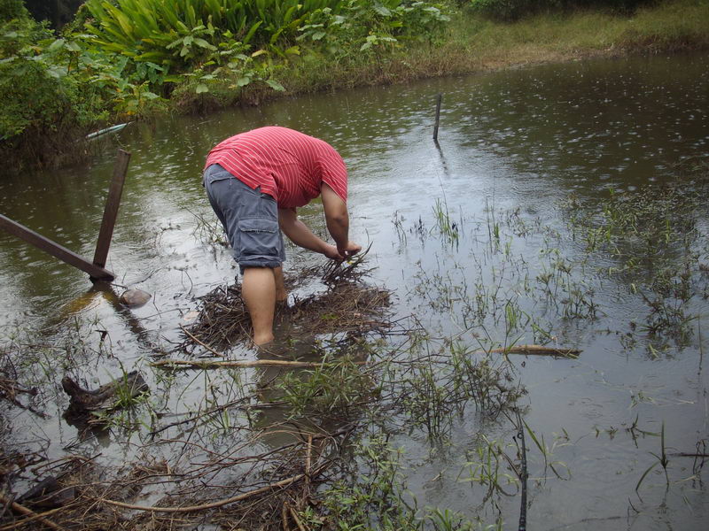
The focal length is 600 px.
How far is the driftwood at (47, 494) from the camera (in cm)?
248.5
